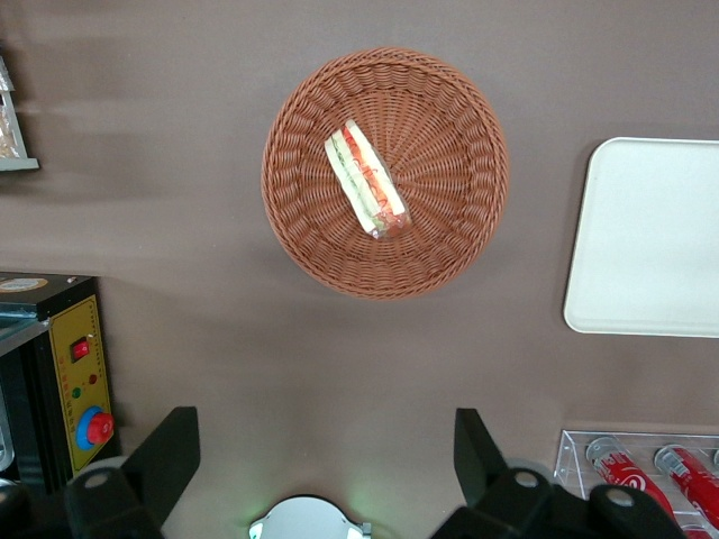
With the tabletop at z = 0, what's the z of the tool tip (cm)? Approx. 44.2 cm
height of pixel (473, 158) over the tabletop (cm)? Approx. 2.3 cm
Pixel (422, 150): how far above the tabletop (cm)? Approx. 1.8 cm
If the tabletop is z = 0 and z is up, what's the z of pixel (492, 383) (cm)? Approx. 0.0 cm
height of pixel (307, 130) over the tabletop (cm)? Approx. 1.8 cm
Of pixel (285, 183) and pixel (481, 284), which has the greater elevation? Pixel (285, 183)
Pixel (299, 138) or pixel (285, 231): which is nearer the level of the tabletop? Pixel (299, 138)
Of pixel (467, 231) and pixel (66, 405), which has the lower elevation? Pixel (467, 231)
